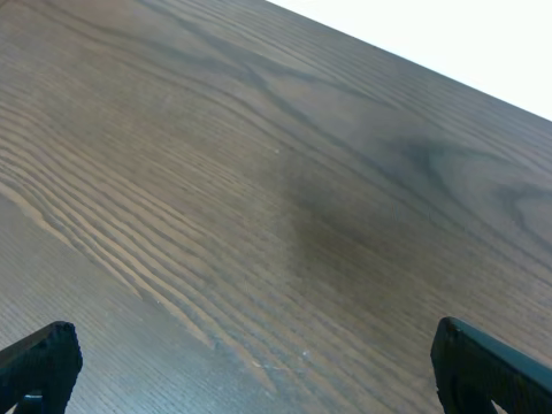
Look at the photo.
> Estimate the camera's range to pixel (194,175). (in inches)
14.1 inches.
> Camera-to-pixel (514,108) range in inches?
15.3 inches.
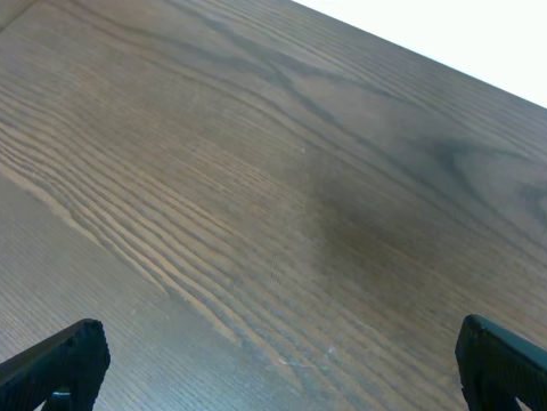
> Estimate the camera's range to pixel (300,93). (in inches)
15.5 inches.
> Camera-to-pixel (366,301) range in inches?
12.2 inches.
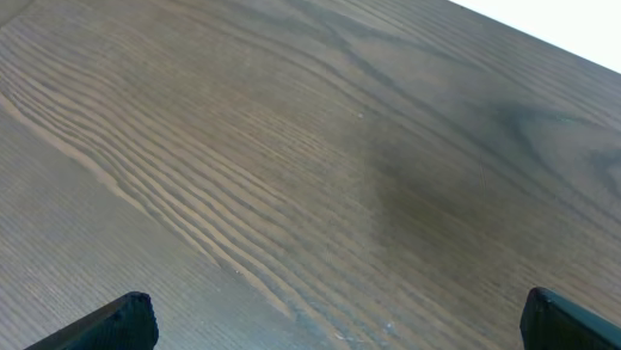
> Estimate the camera's range to pixel (608,284). (in inches)
11.3 inches.
> Camera-to-pixel (226,244) range in inches?
13.1 inches.
